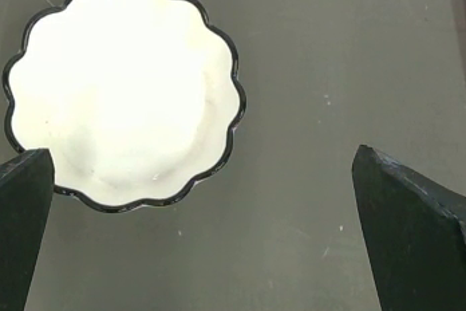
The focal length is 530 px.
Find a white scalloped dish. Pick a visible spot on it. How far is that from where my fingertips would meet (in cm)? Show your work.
Where the fingertips would meet: pixel (200, 162), depth ~ 14.9 cm
White scalloped dish: pixel (123, 86), depth ~ 33.7 cm
Ahead = object depth - fingertip depth = 33.7 - 14.9 = 18.8 cm
Right of the fingertips ~ -4.8 cm
Down from the fingertips ~ -2.4 cm
Total distance = sqrt(ahead**2 + right**2 + down**2) = sqrt(18.8**2 + (-4.8)**2 + (-2.4)**2) = 19.6 cm
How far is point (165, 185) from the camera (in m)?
0.307
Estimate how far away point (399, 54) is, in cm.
37.6
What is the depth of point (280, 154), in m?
0.350
